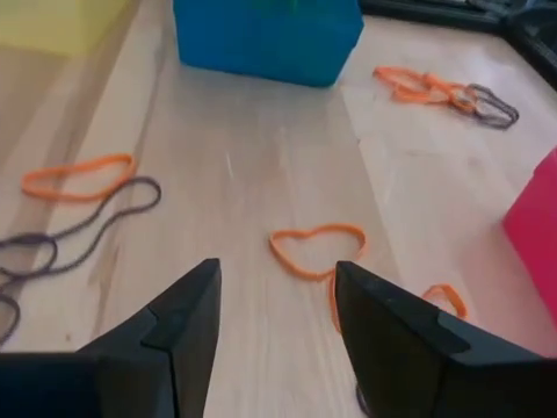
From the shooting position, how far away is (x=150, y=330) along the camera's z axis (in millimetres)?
63

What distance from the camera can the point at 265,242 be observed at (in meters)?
0.255

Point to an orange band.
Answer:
(315, 249)

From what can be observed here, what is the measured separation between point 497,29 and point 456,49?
122mm

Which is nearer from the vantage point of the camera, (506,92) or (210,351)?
(210,351)

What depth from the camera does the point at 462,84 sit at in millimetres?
476

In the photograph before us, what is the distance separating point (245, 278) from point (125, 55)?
277mm

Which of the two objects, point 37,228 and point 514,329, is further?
point 514,329

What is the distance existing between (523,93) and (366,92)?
0.224m

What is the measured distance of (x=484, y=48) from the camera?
56.8cm

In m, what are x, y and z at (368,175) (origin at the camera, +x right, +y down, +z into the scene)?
(0.074, -0.028, 0.323)

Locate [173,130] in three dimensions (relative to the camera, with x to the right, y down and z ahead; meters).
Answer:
(-0.089, -0.066, 0.309)

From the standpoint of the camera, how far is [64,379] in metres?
0.033

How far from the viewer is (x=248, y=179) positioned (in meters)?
0.291

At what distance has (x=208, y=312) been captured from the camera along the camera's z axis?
8.7cm

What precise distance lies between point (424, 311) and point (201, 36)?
0.350 metres

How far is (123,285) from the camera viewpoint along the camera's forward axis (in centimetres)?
21.2
